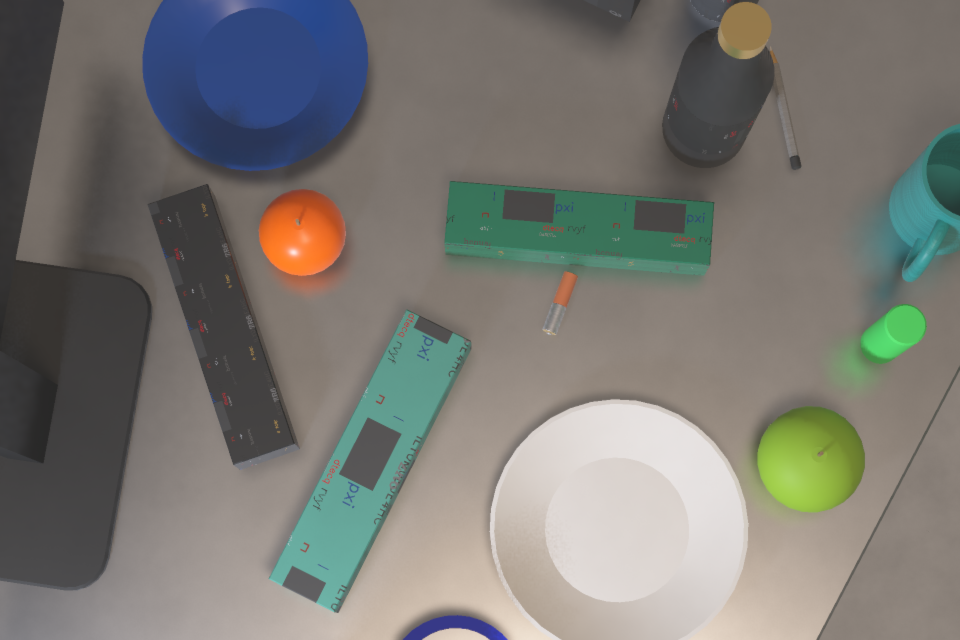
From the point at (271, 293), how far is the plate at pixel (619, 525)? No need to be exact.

Close to 29 cm.

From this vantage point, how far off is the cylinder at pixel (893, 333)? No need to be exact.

128 cm or so.

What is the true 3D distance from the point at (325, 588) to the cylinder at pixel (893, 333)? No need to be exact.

Roughly 41 cm in a straight line.

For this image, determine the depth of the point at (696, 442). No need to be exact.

Around 133 cm.

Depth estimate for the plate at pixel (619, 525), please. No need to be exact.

The depth is 134 cm.

